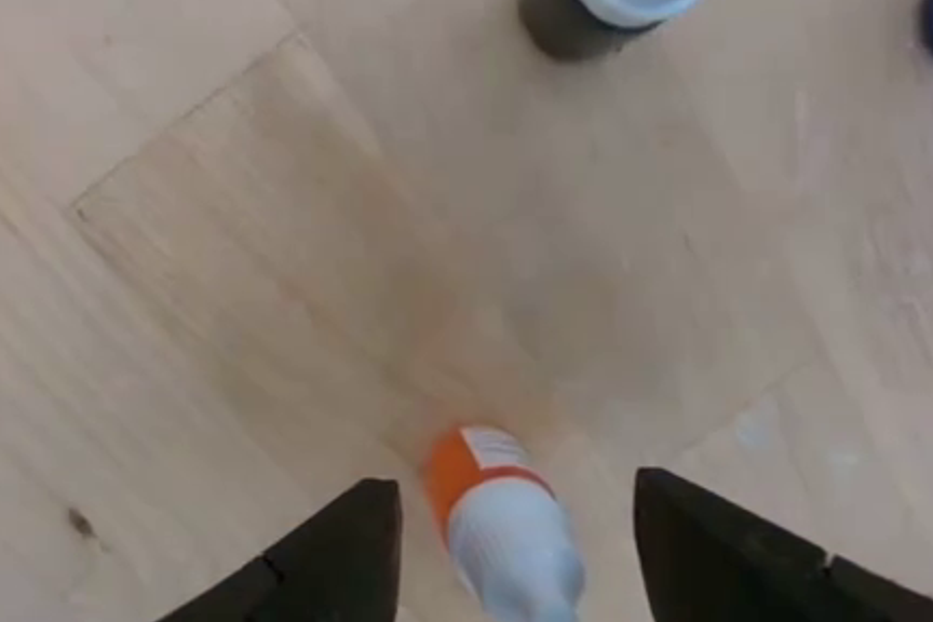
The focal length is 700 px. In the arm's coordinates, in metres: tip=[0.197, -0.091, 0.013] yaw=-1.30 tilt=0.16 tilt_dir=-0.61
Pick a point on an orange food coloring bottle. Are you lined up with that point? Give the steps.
Orange food coloring bottle: at (502, 532)
Spot straight below the gripper: (520, 490)
Gap right in the image ≈ -0.006 m
Gap up in the image ≈ 0.001 m
Image right, in the arm's axes = (cos(yaw), sin(yaw)) = (cos(-1.30), sin(-1.30)) = (0.267, -0.964)
Image up, in the arm's axes = (-sin(yaw), cos(yaw)) = (0.964, 0.267)
Move = gap right · image right + gap up · image up = -0.006 · (0.267, -0.964) + 0.001 · (0.964, 0.267) = (-0.001, 0.006) m
New position = tip + move = (0.197, -0.091) + (-0.001, 0.006) = (0.196, -0.085) m
Distance to move = √((-0.001)² + 0.006²) = 0.006 m
Lined up (within 0.02 m)? 0.006 < 0.02, so yes
